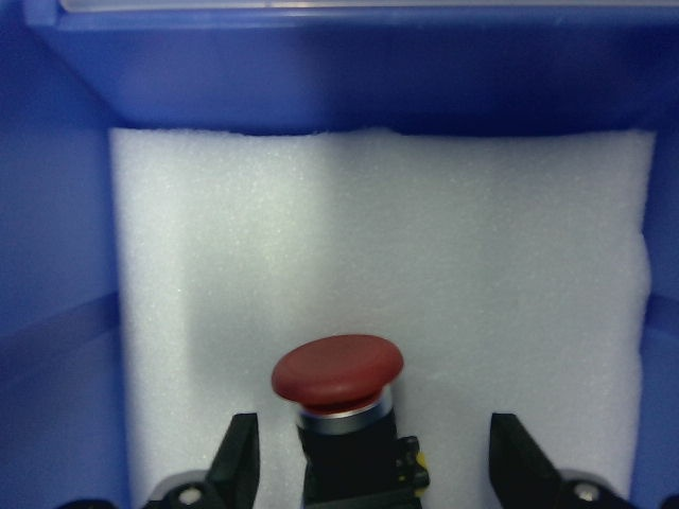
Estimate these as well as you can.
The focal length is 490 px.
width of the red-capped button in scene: 37 millimeters
